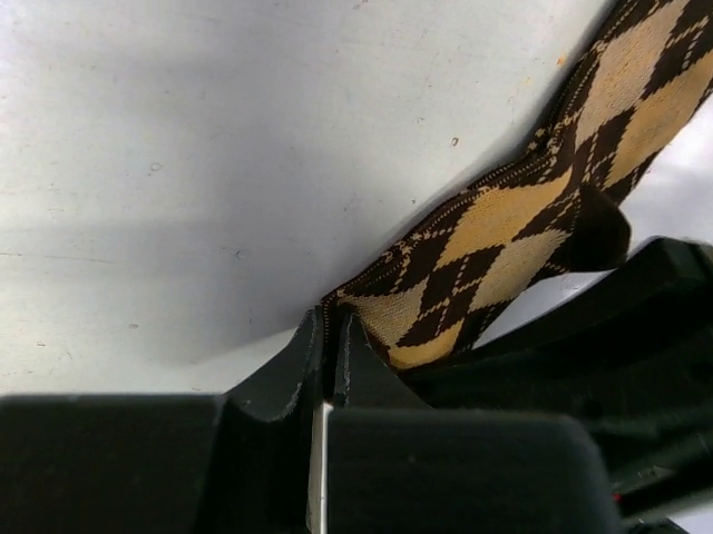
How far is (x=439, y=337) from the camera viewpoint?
0.181m

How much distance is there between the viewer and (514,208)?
159 millimetres

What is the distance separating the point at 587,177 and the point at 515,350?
0.075 metres

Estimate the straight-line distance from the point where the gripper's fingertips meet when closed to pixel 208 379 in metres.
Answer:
0.050

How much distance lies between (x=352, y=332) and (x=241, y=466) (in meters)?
0.079

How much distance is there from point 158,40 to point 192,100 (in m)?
0.013

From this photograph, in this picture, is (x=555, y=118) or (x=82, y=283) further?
(x=555, y=118)

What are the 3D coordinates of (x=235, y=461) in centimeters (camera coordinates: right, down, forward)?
(-1.1, 1.8, 4.1)

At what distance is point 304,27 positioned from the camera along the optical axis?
3.92 inches

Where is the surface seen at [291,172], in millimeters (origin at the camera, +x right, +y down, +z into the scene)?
(-17, -27, 120)

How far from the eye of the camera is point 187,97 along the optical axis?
0.318ft

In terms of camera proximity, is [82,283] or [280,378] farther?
[82,283]

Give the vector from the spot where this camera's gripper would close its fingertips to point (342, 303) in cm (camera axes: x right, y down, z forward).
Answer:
(0.2, -0.6, 0.4)

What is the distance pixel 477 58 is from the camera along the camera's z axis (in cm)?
12.6

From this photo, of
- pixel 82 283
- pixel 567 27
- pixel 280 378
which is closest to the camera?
pixel 280 378

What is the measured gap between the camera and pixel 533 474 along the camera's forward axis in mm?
31

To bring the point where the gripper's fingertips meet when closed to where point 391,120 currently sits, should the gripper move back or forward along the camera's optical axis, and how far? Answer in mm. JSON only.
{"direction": "back", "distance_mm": 24}

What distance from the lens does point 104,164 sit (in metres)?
0.097

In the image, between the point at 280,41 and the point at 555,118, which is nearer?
the point at 280,41

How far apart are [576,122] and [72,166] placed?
0.153 m

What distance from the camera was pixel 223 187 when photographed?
114mm

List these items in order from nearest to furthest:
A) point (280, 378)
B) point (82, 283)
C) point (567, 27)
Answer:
point (280, 378)
point (82, 283)
point (567, 27)

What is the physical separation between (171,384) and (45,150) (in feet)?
0.277

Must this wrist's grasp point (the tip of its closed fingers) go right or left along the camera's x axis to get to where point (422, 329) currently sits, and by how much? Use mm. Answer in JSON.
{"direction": "right", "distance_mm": 33}

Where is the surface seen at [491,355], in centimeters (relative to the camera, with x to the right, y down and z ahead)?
(5.3, 3.3, 16.9)

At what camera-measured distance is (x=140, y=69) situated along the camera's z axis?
0.090 m

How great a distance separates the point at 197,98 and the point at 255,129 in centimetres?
1.6
